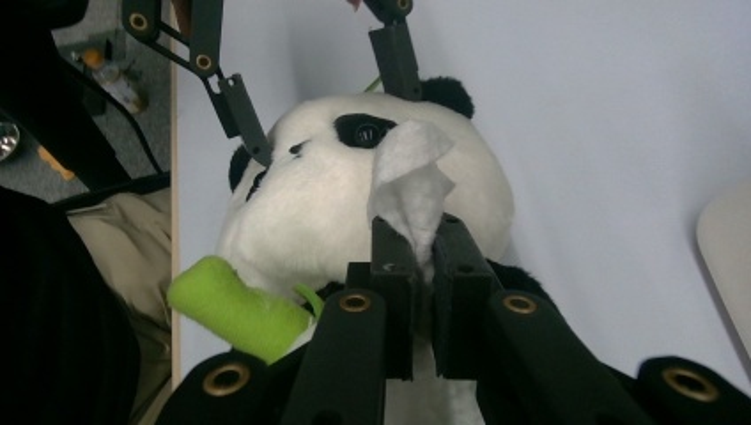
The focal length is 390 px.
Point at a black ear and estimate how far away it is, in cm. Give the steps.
Position in the image: (445, 92)
Opposite edges: (422, 83), (471, 102)
Apparent size = √((471 − 422)² + (102 − 83)²) = 53 px
Physical size ≈ 2.6 cm
Distance from the camera = focal length × physical size / apparent size = 390 × 2.6 / 53 = 19.1 cm
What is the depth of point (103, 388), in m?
0.296
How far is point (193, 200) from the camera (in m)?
0.261
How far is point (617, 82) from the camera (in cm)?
28.9
